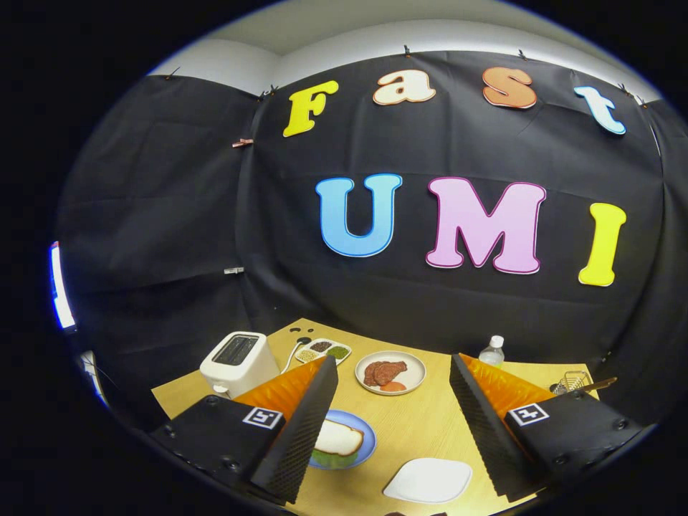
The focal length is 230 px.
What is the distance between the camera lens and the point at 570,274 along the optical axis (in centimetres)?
46.8

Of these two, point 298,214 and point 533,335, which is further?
point 298,214

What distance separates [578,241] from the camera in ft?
1.454

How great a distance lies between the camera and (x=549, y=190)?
47.4 centimetres

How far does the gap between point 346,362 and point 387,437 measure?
33.4 cm

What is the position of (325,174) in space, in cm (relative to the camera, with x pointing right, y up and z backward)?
(-8.6, 37.7, -88.2)

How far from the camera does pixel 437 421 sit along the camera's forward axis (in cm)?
38.2

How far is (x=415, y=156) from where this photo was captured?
0.686 meters

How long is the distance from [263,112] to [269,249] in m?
0.928

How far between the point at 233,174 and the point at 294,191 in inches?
18.26

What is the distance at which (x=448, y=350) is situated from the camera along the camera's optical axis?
0.727 metres

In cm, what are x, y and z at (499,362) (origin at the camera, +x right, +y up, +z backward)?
(33.3, -27.0, -38.8)

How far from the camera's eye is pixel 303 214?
97.1cm

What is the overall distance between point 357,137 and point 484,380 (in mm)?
920

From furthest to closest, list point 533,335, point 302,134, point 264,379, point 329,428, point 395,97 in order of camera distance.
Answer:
point 302,134 > point 395,97 > point 533,335 > point 264,379 > point 329,428

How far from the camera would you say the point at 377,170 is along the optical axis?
2.508 ft

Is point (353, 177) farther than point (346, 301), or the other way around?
point (346, 301)

